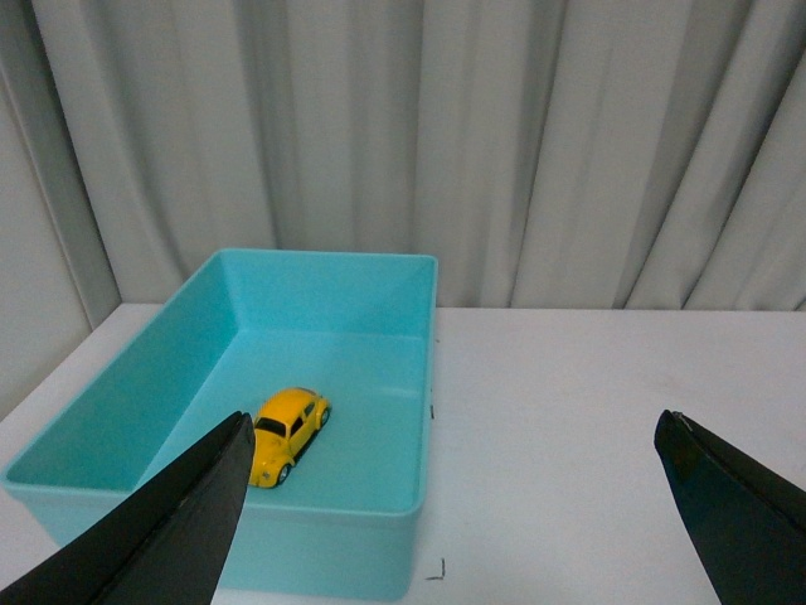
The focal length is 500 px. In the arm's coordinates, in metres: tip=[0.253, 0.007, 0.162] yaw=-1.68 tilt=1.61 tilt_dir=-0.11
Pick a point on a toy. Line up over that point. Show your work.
Toy: pixel (289, 432)
Spot straight below the gripper: below the image
Error right in the image ≈ -0.092 m
Error up in the image ≈ 0.216 m
Image right, in the arm's axes = (cos(yaw), sin(yaw)) = (cos(-1.68), sin(-1.68)) = (-0.109, -0.994)
Image up, in the arm's axes = (-sin(yaw), cos(yaw)) = (0.994, -0.109)
Move = error right * image right + error up * image up = -0.092 * (-0.109, -0.994) + 0.216 * (0.994, -0.109) = (0.225, 0.068) m
Target = tip + move = (0.253, 0.007) + (0.225, 0.068) = (0.478, 0.075) m
Length of the move = sqrt(0.225^2 + 0.068^2) = 0.235 m
Lined up to begin with (within 0.02 m)? 0.235 >= 0.02, so no
